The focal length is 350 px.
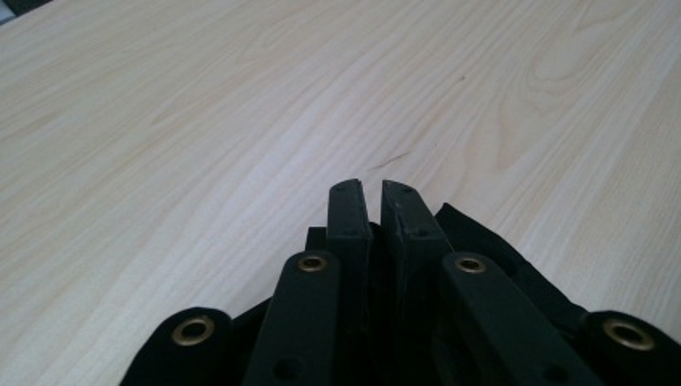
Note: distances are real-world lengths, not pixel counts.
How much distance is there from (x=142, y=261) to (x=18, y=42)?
8.60 inches

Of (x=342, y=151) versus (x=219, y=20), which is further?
(x=219, y=20)

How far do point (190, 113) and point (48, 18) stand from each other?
0.538ft

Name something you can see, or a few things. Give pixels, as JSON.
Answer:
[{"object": "cloth", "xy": [489, 242]}]

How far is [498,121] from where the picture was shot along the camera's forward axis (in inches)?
9.05

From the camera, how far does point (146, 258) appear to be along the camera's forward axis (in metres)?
0.185

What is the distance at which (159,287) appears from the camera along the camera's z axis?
178 millimetres

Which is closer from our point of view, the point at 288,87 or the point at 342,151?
the point at 342,151

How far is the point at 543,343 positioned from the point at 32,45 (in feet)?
1.186

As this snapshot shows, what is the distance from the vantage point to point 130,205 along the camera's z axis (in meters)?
0.200

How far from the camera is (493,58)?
25.8cm

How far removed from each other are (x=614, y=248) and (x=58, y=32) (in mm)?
408

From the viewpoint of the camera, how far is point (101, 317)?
0.171m

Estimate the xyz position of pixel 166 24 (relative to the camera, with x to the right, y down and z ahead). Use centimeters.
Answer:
(-13.8, -13.3, 27.3)

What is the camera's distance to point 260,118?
0.754 ft

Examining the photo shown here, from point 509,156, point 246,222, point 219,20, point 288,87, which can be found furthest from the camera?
point 219,20

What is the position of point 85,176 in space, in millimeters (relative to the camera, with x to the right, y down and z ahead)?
(-153, -10, 208)

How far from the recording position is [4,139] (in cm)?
22.1
